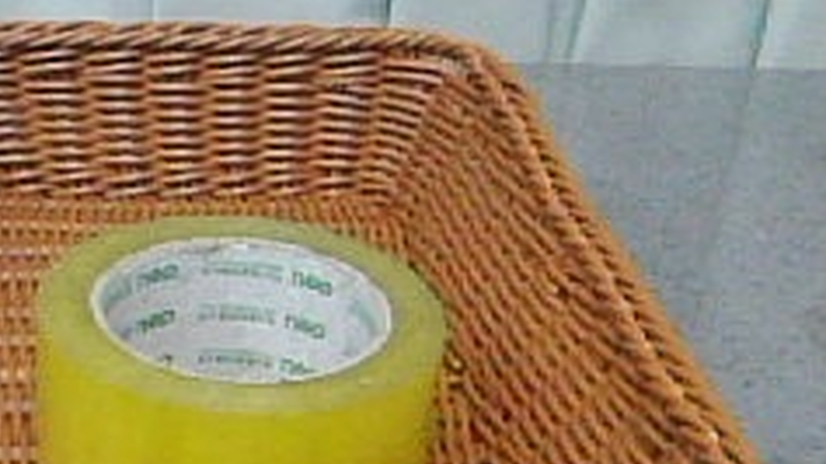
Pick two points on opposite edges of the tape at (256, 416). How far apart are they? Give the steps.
Actual span ≈ 10.4 cm
Opposite edges: (40, 373), (437, 373)
Span in the image = 437 - 40 = 397 px
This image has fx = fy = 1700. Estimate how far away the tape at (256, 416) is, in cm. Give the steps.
Depth = focal length · actual span / span in the image = 1700 · 10.4 / 397 = 44.5 cm
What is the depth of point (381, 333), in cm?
46.6
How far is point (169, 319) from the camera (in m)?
0.497
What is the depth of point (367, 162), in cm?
66.4
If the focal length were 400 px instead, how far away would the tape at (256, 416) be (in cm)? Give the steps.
Depth = focal length · actual span / span in the image = 400 · 10.4 / 397 = 10.5 cm
